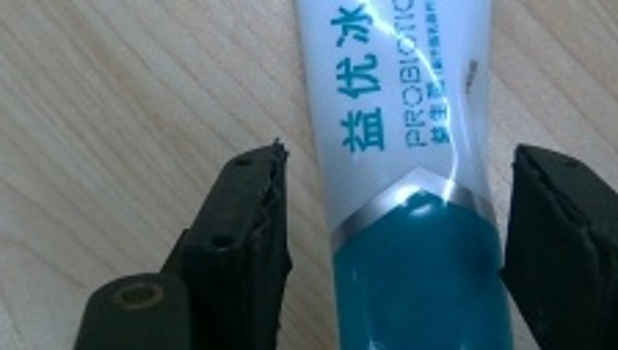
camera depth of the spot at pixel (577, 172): 3.3 inches
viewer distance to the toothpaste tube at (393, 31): 4.3 inches
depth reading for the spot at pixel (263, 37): 5.0 inches
